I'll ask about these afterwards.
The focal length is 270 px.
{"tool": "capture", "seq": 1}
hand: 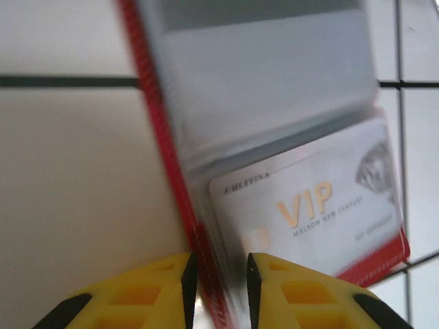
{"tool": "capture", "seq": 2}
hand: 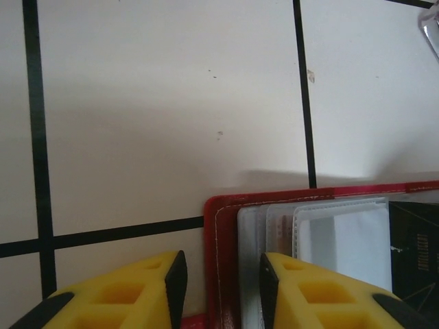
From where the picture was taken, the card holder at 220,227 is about 10 cm away.
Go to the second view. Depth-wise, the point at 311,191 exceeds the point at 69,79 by 3 cm.
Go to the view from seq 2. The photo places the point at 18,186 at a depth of 8 cm.
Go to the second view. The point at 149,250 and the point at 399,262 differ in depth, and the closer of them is the point at 149,250.
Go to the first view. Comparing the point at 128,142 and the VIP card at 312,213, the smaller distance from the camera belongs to the point at 128,142.
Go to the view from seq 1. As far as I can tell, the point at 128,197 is 9 cm from the camera.
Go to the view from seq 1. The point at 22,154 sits 7 cm from the camera.
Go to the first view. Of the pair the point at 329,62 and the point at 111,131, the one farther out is the point at 329,62.
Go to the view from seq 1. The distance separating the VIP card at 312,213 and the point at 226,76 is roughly 7 cm.
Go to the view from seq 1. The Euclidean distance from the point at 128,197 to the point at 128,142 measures 2 cm.
